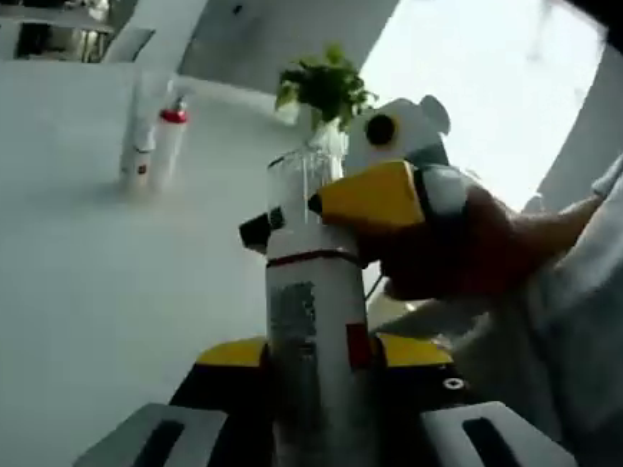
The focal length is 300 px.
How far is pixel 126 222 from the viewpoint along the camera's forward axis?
0.35 m

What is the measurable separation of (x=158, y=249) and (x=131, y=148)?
144 mm

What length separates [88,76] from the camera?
25.64 inches

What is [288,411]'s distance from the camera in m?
0.08

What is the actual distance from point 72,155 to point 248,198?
339 mm

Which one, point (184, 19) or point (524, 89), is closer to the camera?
point (524, 89)

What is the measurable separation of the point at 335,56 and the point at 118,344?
3.738 ft

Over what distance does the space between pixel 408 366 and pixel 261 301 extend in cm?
30.0

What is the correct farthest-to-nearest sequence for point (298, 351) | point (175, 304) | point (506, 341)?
point (175, 304)
point (506, 341)
point (298, 351)

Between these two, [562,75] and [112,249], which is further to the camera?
[562,75]

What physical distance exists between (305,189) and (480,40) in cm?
266.4

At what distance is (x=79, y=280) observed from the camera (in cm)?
24.6

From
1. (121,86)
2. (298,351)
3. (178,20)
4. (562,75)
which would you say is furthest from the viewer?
(178,20)

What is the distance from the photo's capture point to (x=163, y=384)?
222mm

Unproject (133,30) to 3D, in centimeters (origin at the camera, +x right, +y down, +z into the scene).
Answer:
(-102.8, -109.0, 120.3)

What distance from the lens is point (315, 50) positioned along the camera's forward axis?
2436mm

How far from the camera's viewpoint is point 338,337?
0.09 metres

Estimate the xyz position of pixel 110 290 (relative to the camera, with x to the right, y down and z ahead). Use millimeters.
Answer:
(-208, 64, 263)

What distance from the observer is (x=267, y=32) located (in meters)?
2.58

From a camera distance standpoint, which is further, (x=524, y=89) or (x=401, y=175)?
(x=524, y=89)

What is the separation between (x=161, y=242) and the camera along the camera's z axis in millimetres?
357

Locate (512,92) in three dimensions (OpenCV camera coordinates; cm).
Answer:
(156.9, -106.7, 180.5)

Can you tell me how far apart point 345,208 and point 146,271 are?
29.8 centimetres
